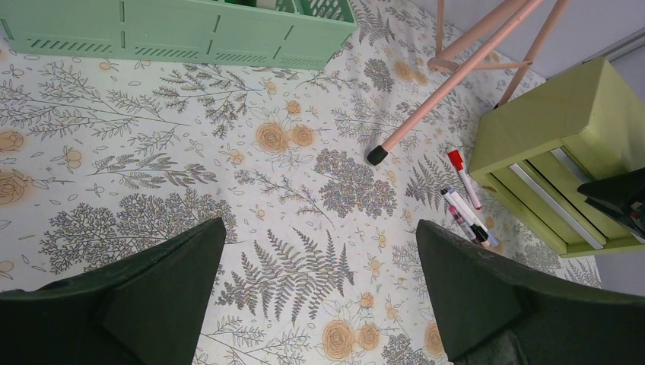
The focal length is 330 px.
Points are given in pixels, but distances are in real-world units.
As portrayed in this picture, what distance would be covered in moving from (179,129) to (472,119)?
1.691 feet

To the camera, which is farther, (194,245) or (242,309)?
(242,309)

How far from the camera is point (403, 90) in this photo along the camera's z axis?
1.766ft

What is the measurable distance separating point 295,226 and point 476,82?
521 millimetres

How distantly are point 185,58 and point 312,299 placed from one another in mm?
295

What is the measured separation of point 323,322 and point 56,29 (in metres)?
0.365

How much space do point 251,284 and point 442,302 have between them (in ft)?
0.796

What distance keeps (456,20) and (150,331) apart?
0.779m

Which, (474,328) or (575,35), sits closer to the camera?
(474,328)

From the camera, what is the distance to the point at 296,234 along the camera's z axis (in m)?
0.366

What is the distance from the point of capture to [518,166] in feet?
1.638

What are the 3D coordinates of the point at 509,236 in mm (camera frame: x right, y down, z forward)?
(319, 86, 560)

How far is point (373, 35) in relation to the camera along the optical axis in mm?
542

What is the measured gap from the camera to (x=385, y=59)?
538 millimetres

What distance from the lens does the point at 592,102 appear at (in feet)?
1.389

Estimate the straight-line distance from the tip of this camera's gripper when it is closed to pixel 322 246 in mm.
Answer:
233

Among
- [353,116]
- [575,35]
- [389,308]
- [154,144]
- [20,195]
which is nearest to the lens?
[20,195]

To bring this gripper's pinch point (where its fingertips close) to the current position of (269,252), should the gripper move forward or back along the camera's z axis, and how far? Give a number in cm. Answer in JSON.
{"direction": "forward", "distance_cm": 19.5}

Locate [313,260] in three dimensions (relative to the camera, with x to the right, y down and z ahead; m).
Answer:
(-0.012, 0.083, 0.367)

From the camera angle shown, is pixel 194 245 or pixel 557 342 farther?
pixel 194 245

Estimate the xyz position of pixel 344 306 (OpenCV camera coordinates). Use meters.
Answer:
(0.023, 0.135, 0.368)

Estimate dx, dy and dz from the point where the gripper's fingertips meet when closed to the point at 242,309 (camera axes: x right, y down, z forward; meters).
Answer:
(-0.077, 0.100, 0.165)

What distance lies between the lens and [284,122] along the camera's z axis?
0.402 metres

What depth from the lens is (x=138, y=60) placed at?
1.102 feet

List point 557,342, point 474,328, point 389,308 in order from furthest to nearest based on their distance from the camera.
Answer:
1. point 389,308
2. point 474,328
3. point 557,342

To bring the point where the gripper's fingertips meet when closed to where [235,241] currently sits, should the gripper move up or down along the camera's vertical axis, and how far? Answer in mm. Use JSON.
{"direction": "down", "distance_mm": 37}

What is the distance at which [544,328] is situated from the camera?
0.209ft
